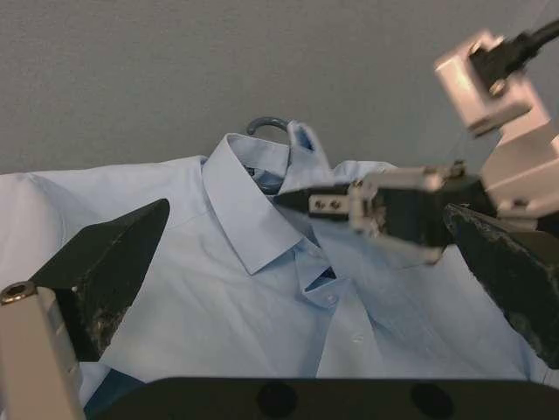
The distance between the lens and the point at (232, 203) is 10.7 in.
